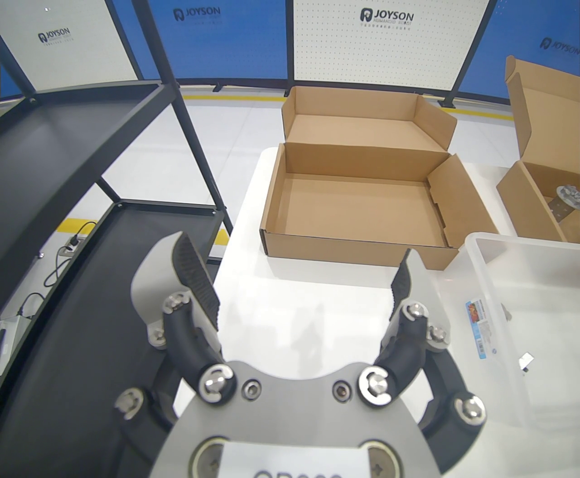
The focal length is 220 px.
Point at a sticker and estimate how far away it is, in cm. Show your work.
Position in the image: (482, 327)
Edge pixels: (475, 300), (489, 355)
Apparent span = √((489 - 475)² + (355 - 300)²) = 57 px
Real span ≈ 5.6 cm
Depth = focal length × real span / apparent span = 220 × 5.6 / 57 = 21.6 cm
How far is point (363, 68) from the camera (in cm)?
165.8
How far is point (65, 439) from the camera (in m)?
0.35
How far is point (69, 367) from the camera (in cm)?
44.4
